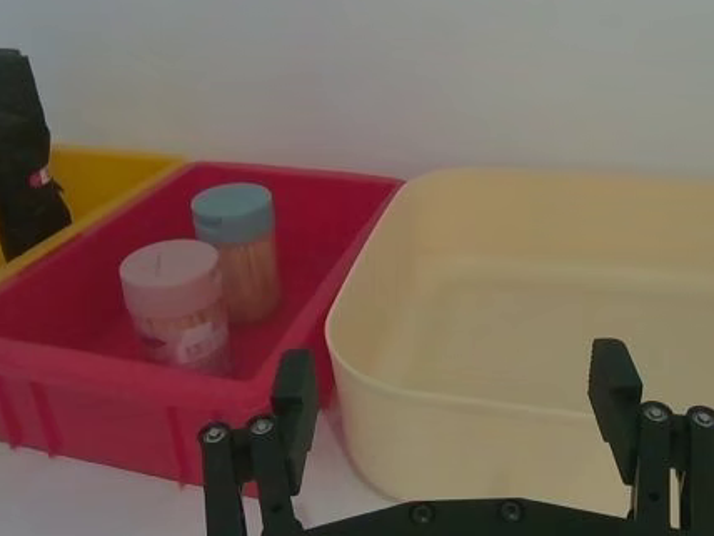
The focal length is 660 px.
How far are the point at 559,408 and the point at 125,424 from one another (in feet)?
0.737

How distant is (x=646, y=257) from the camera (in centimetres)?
47.2

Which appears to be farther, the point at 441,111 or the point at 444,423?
the point at 441,111

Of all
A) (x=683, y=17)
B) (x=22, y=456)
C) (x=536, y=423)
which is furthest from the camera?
(x=683, y=17)

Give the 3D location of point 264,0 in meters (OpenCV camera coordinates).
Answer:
(-0.074, -0.212, 0.516)

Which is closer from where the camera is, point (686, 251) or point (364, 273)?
point (364, 273)

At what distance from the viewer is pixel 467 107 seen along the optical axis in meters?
0.507

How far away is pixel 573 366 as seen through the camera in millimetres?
395

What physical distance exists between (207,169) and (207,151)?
90 millimetres

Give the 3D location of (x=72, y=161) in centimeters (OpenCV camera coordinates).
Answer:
(-23.3, -8.9, 56.0)

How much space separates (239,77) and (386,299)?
256mm

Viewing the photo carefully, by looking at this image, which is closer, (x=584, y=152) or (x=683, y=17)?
(x=683, y=17)

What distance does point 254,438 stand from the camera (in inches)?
5.83

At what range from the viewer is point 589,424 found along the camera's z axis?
242mm

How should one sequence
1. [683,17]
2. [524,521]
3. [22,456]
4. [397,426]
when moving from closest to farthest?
1. [524,521]
2. [397,426]
3. [22,456]
4. [683,17]

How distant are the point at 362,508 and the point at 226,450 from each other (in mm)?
189

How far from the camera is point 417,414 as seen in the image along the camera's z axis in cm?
27.0

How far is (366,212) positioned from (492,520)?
38.5 centimetres

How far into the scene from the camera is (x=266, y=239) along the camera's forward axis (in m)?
0.426

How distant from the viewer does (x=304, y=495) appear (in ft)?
1.072

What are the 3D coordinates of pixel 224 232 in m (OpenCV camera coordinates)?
(-0.080, -0.022, 0.411)

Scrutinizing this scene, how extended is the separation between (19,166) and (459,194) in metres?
0.307

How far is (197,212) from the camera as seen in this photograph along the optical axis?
41.2 centimetres
